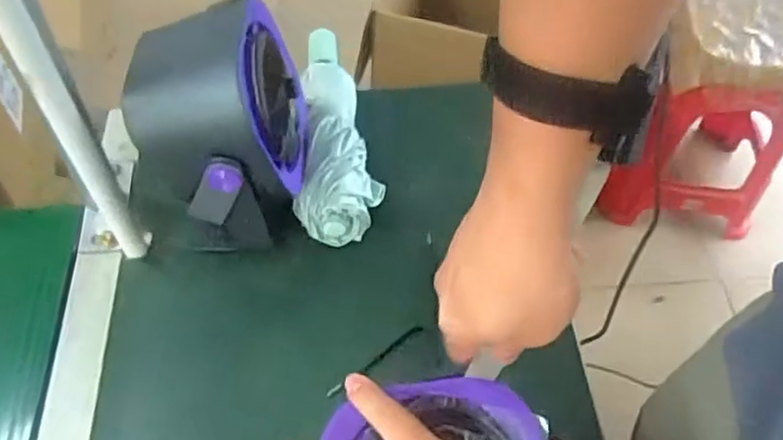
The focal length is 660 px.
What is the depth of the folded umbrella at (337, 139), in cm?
67.0
